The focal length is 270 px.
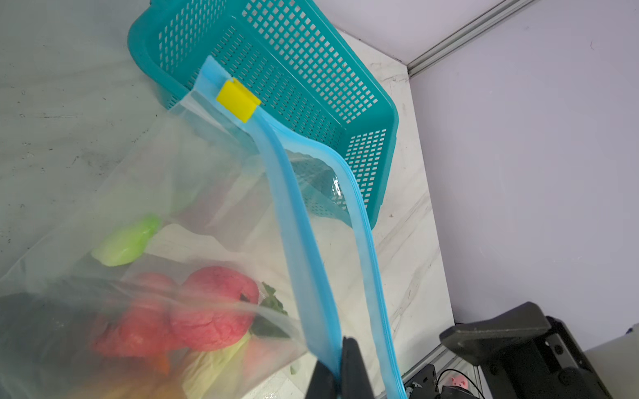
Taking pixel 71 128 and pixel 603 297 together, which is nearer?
pixel 71 128

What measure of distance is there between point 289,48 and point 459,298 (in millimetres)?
736

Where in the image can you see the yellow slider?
(238,99)

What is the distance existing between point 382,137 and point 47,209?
0.450 meters

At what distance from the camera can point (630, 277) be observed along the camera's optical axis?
496 mm

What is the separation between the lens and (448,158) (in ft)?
2.505

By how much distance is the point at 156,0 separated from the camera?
0.280 metres

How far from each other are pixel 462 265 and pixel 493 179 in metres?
0.239

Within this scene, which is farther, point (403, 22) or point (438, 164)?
point (438, 164)

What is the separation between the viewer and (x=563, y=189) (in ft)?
1.867

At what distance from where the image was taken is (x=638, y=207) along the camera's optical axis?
483 millimetres

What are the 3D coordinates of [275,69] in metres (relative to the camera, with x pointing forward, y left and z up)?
(0.486, 0.074, 0.211)

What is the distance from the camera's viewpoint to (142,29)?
26.8 cm

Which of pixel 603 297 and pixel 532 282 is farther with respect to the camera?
pixel 532 282

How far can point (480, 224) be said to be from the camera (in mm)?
706

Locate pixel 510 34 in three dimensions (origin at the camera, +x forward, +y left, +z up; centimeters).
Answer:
(63.4, -46.5, 37.4)

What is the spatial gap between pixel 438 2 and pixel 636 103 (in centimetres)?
43.5
